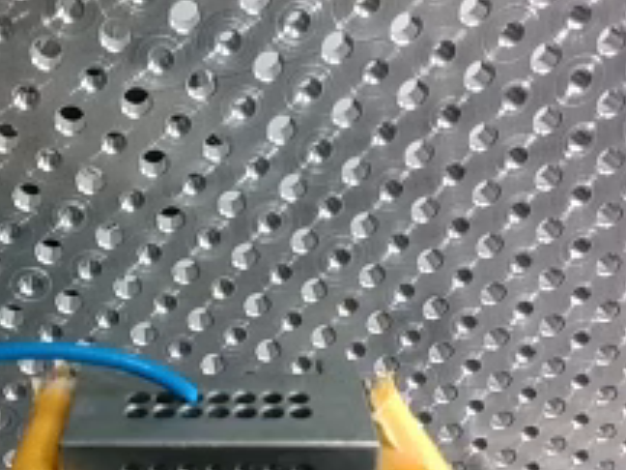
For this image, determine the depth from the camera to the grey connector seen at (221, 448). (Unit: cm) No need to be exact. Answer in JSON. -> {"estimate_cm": 11}
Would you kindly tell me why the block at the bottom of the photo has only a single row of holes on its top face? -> Actually, the top face of that block has two rows of holes rather than one.
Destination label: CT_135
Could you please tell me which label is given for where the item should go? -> The label given for the destination is CT_135.
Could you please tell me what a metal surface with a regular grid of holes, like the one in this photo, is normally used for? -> A surface like this is normally used for bolting or fixing equipment and parts firmly in place.
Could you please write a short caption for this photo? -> A wrist camera looks down past two yellowish fingertips at a shiny metal surface dotted with holes.
